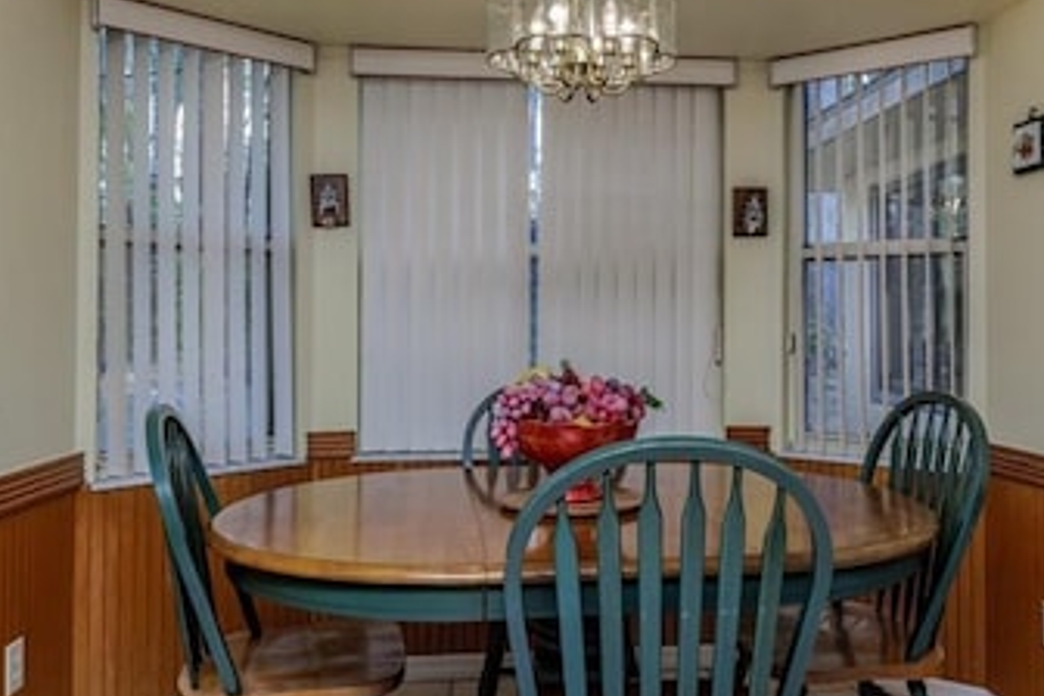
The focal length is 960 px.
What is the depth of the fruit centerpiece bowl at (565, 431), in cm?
204.5
